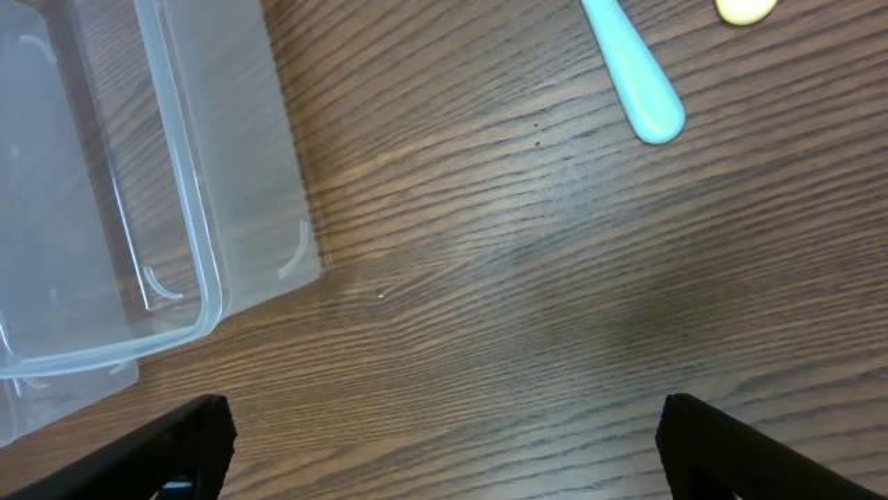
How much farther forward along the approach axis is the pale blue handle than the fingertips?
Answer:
0.144 m
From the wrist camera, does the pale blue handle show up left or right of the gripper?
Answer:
right
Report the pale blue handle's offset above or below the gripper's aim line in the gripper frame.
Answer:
up 0.049 m
